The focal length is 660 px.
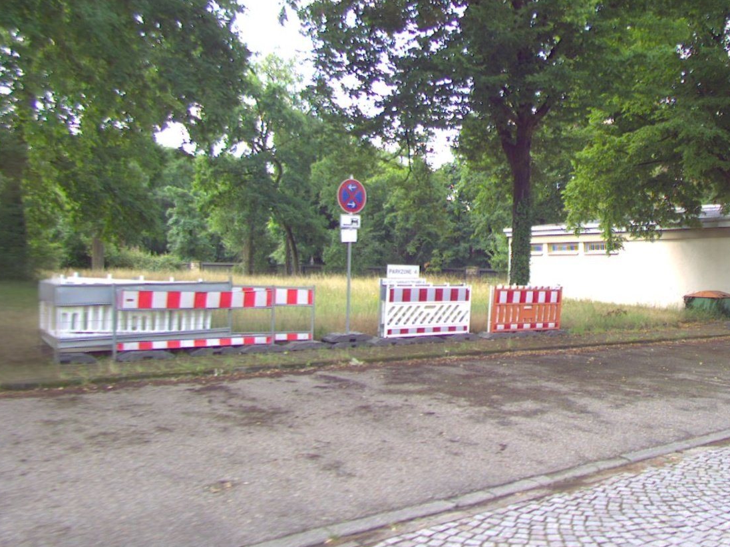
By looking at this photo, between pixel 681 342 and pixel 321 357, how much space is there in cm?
909

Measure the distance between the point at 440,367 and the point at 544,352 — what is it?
2.99m

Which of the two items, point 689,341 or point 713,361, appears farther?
point 689,341

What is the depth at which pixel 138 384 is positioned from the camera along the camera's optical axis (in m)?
8.62

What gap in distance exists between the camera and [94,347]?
997cm

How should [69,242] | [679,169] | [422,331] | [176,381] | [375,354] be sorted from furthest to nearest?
[69,242] > [679,169] > [422,331] > [375,354] > [176,381]

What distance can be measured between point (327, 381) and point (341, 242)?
146 ft

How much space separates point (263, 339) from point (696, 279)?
69.2ft

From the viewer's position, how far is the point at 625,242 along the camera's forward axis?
28.7 meters

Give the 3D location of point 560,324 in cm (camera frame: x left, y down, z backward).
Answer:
(-470, 117, -1540)

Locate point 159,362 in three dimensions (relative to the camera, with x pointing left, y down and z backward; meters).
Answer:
(2.83, 1.20, -9.59)

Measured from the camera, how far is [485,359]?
11310 mm

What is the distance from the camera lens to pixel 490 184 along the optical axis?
15839 mm

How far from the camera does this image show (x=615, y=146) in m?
20.1

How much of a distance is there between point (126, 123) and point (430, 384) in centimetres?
1241

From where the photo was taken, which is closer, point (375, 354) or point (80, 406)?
point (80, 406)

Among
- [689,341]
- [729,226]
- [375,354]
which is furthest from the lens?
[729,226]

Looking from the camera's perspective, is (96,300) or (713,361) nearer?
(96,300)

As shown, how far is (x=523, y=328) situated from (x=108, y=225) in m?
26.4

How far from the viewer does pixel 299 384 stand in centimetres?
883

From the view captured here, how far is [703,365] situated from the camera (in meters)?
10.9

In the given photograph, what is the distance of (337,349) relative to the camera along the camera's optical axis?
11.4 m

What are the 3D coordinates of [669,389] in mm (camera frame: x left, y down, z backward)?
(-4260, 1568, -8781)
